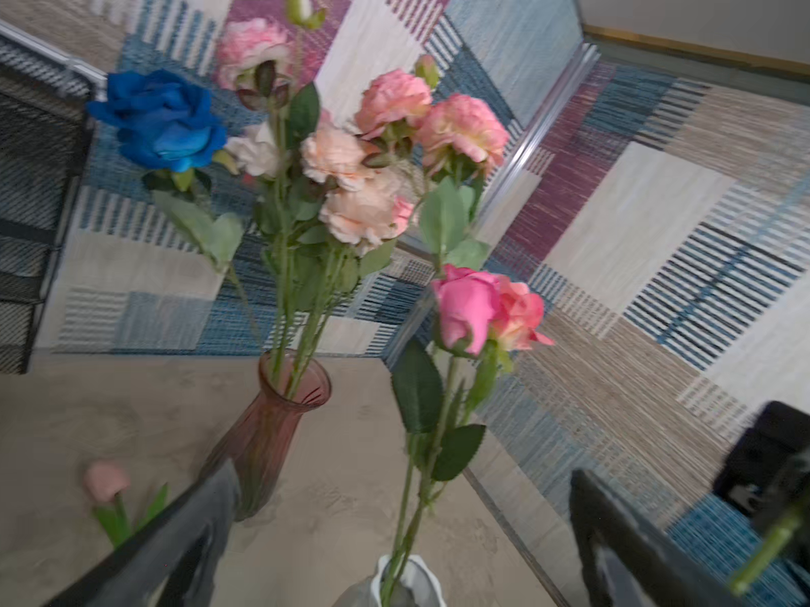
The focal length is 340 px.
**Which lies at the greater depth: the pink tulip at 106,479 or the pink rose at 397,97?**
The pink tulip

**How much distance separates the camera from the dark red vase at 255,443?**
Around 0.427 m

**Give an estimate of the overall length of the pink tulip at 106,479.**
Around 0.048 m

**How far are the pink rose at 397,97 and the dark red vase at 255,443 from each other?**
Around 0.402 m

